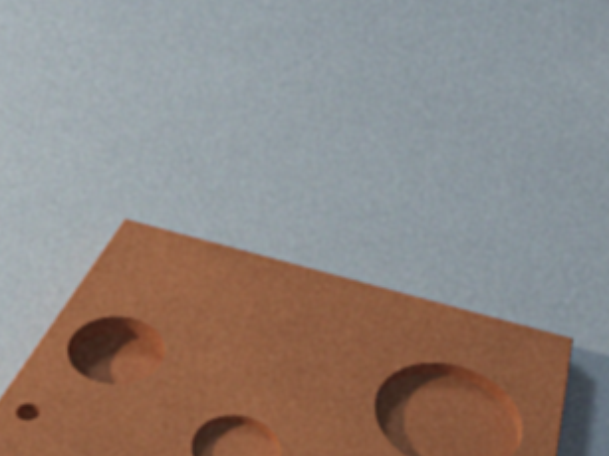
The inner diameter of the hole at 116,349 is 1.1 inches.
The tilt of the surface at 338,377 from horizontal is 0 degrees.
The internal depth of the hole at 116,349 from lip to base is 0.3 inches.
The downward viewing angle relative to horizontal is 37 degrees.
